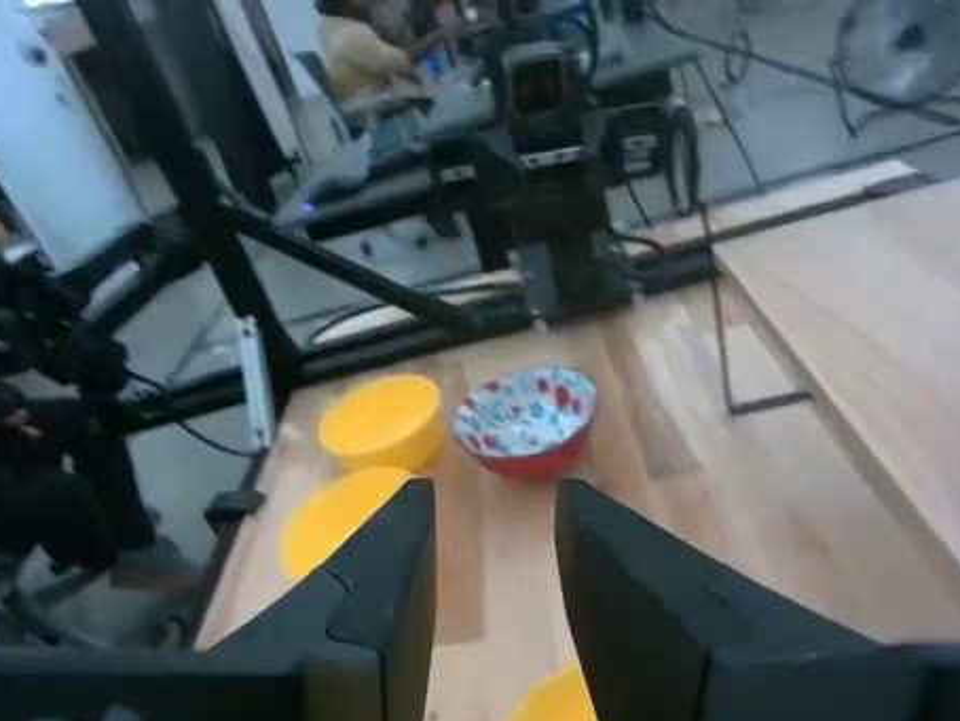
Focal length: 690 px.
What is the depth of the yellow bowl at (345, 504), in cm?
54.0
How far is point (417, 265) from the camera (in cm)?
295.6
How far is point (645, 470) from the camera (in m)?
0.531
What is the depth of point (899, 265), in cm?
38.7
